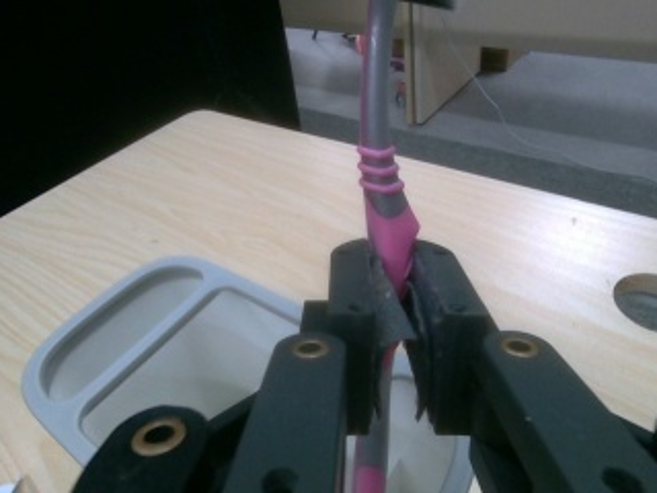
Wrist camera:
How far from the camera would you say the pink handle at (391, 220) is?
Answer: The depth of the pink handle at (391, 220) is 9.1 centimetres.
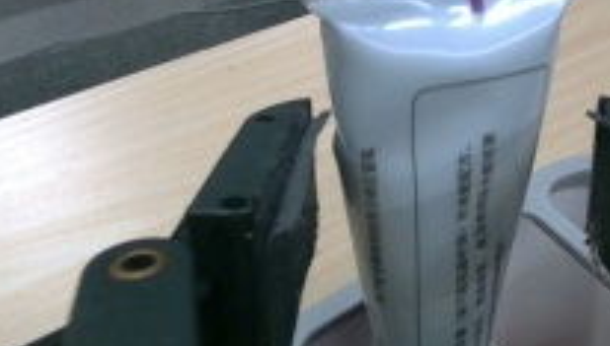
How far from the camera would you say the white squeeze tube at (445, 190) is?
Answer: The depth of the white squeeze tube at (445, 190) is 8.2 centimetres.
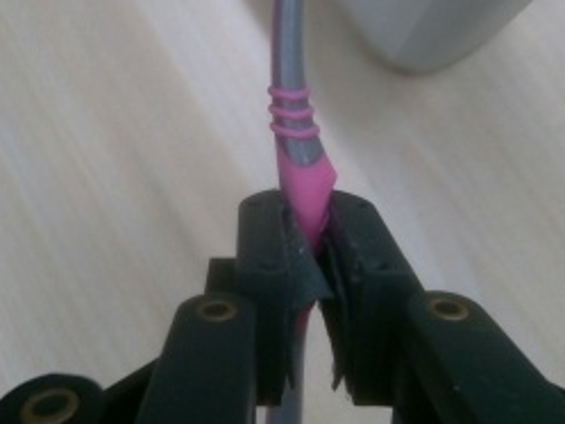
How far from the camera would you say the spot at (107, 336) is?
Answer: The depth of the spot at (107, 336) is 18.6 centimetres.
